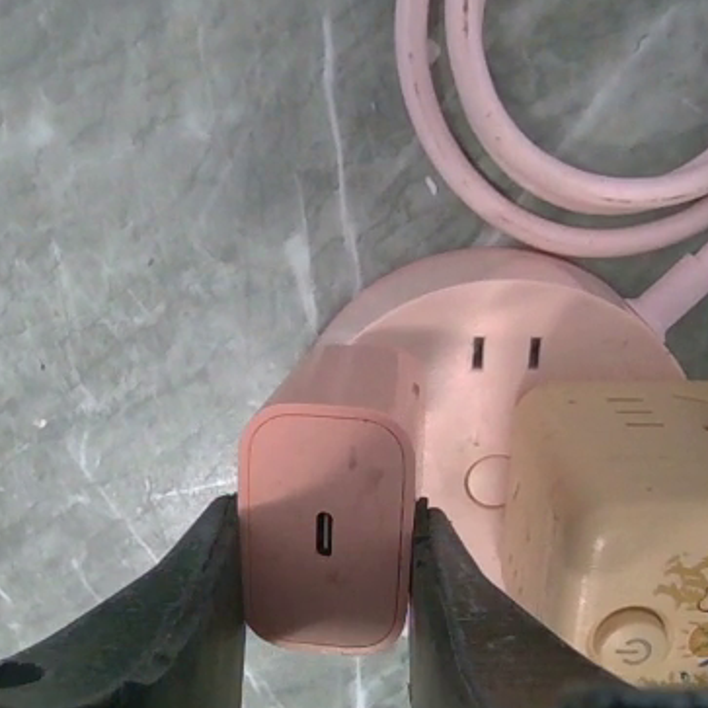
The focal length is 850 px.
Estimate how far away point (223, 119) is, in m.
0.195
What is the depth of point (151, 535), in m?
0.241
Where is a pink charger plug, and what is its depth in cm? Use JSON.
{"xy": [328, 566], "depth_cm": 13.1}
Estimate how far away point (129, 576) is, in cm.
24.7
